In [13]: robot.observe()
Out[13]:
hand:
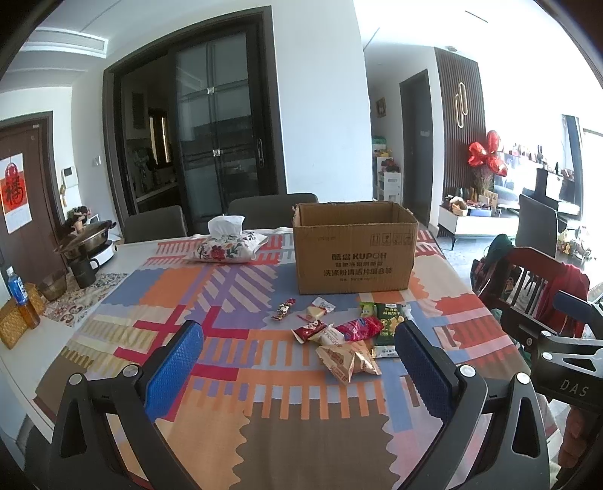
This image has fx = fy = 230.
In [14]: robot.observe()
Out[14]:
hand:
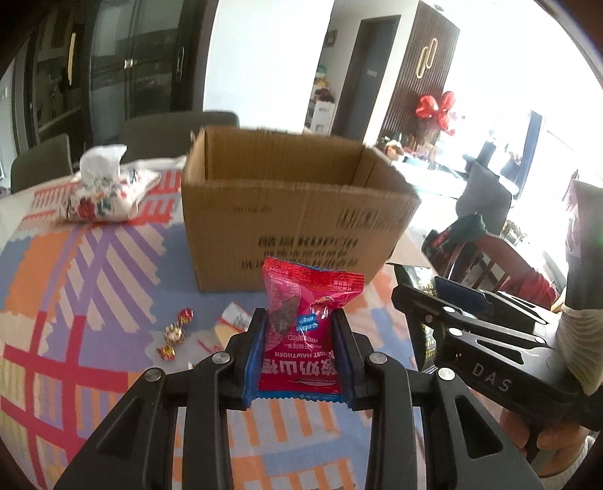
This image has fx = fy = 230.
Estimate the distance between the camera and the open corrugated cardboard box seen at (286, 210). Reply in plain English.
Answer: Looks like 0.6 feet.
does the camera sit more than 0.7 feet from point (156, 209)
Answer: Yep
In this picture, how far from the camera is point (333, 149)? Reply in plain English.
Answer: Point (333, 149) sits about 1.0 feet away.
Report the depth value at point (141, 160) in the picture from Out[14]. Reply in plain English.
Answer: Estimated at 1.5 feet.
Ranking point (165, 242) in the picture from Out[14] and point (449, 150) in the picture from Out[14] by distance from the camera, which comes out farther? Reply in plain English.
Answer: That would be point (449, 150) in the picture from Out[14].
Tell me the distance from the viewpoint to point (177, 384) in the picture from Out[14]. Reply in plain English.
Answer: Point (177, 384) in the picture from Out[14] sits about 0.2 feet away.
